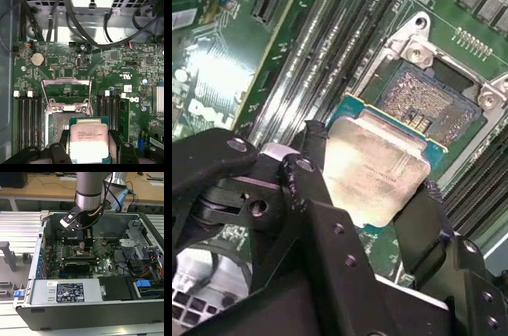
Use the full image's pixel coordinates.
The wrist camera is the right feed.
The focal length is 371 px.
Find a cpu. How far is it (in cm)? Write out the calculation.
Position in the image: (375, 168)
Edges: (327, 142), (413, 193)
Size in pixels = sqrt((413 - 327)^2 + (193 - 142)^2) = 100 px
Physical size ≈ 4.1 cm
Distance from the camera = focal length * physical size / size in pixels = 371 * 4.1 / 100 = 15.2 cm
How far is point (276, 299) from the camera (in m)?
0.07
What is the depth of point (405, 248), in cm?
14.1
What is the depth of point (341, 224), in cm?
8.8
